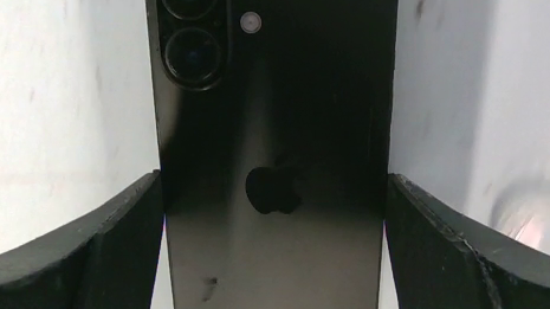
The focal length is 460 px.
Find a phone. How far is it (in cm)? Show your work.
Position in the image: (272, 31)
Edges: (160, 155), (387, 155)
Size in pixels = 387 − 160 = 227 px
Actual size ≈ 6.9 cm
Depth = focal length × actual size ÷ size in pixels = 460 × 6.9 ÷ 227 = 14.0 cm
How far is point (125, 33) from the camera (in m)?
0.151
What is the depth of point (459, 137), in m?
0.144
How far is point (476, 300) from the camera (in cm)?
8.0
